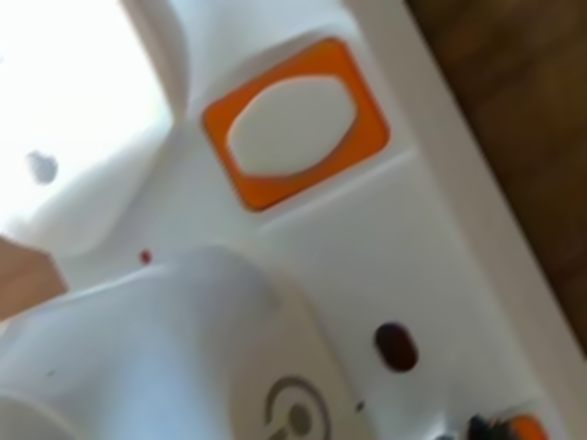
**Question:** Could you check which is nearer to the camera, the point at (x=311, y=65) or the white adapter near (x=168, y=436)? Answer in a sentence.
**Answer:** The white adapter near (x=168, y=436) is closer.

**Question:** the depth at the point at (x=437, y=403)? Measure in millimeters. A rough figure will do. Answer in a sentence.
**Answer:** It's about 97 millimetres away.

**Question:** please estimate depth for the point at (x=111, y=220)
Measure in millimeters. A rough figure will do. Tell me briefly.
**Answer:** About 116 millimetres from the camera.

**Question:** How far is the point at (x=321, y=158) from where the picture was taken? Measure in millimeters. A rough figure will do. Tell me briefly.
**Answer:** About 99 millimetres from the camera.

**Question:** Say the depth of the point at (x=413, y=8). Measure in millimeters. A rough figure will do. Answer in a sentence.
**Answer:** It's 108 millimetres away.

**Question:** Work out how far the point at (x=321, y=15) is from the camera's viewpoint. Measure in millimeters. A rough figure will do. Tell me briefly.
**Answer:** 97 millimetres.

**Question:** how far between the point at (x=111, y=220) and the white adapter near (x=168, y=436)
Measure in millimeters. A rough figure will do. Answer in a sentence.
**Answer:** My estimate is 47 millimetres.

